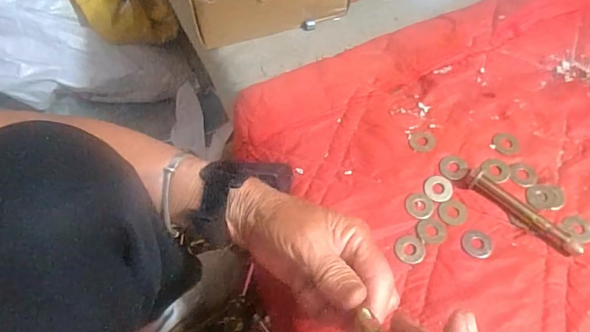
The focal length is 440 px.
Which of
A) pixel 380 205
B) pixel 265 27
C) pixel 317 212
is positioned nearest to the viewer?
pixel 317 212

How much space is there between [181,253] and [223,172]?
0.11m

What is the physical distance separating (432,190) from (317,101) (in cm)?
14.6

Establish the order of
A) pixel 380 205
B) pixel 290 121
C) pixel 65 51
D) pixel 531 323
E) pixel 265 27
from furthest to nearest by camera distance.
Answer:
pixel 65 51 > pixel 265 27 > pixel 290 121 > pixel 380 205 > pixel 531 323

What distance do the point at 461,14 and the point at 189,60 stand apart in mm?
676

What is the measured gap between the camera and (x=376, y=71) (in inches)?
18.40

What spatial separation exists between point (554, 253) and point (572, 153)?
103 mm

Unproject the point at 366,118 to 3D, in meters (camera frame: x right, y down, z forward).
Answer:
(0.071, -0.048, 0.439)

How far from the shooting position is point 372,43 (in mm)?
488

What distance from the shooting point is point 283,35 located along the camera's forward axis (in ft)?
1.71

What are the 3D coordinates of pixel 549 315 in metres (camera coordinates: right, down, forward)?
(0.194, 0.114, 0.336)

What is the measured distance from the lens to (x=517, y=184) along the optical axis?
0.39m

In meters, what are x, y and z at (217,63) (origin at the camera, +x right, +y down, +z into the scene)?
(-0.092, -0.122, 0.526)

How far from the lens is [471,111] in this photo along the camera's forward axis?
430 mm

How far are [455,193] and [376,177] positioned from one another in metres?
0.07

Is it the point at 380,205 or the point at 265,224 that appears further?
the point at 380,205

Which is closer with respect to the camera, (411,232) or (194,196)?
(194,196)

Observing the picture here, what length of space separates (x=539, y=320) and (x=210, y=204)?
264mm

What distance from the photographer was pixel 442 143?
0.42 m

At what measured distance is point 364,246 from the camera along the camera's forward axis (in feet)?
0.94

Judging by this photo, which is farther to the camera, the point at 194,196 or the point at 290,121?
the point at 290,121

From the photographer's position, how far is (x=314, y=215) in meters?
0.29

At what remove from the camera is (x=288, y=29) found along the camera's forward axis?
0.52 metres
